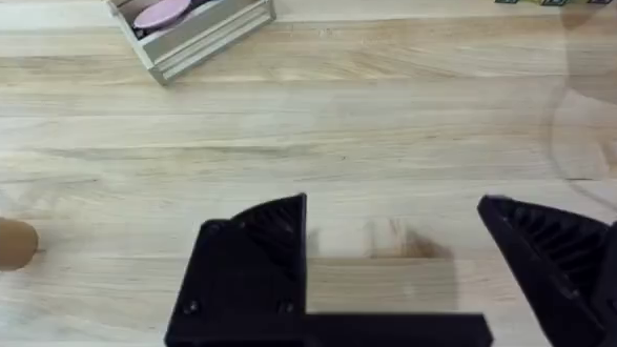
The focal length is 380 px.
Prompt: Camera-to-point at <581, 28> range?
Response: I'd estimate 0.511 m.

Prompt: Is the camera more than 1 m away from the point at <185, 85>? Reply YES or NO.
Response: NO

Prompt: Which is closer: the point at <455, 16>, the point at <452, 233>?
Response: It looks like the point at <452, 233> is nearer.

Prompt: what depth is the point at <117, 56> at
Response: The depth is 0.542 m.

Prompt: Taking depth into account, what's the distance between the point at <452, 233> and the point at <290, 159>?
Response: It's about 0.209 m.

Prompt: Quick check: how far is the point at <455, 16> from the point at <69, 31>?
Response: It's about 0.552 m.

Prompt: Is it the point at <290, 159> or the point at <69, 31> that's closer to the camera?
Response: The nearer one is the point at <290, 159>.

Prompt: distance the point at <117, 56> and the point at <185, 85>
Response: I'd say 0.116 m.

